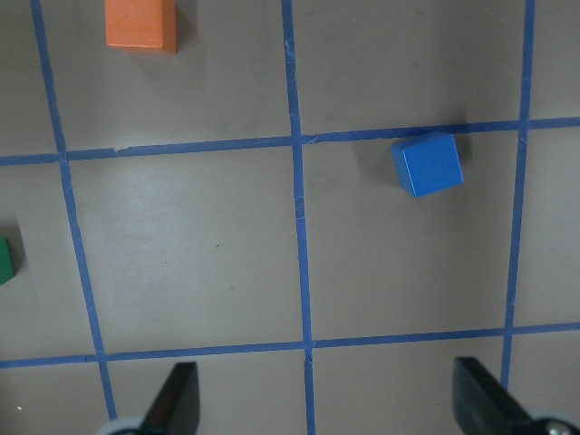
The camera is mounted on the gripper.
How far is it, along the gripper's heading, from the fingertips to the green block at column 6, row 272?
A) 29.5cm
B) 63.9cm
A
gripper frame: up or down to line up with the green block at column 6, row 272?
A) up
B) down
B
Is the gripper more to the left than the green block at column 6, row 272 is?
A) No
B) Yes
A
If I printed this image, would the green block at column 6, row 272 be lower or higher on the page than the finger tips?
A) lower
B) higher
B
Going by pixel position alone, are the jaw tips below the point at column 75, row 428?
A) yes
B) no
B
